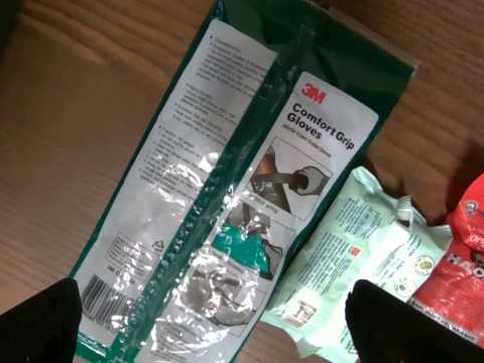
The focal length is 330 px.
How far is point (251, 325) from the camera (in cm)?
23.0
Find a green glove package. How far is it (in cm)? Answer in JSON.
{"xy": [287, 85], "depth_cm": 21.1}
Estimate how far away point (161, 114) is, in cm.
22.4
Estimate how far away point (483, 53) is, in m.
0.219
